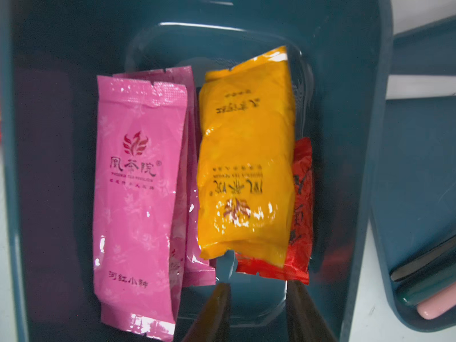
The distance separating the yellow tea bag at [245, 184] from the fingertips is 1.8 inches.
From the end effector fingertips to the pink tea bag at [140, 185] it is 3.2 inches.
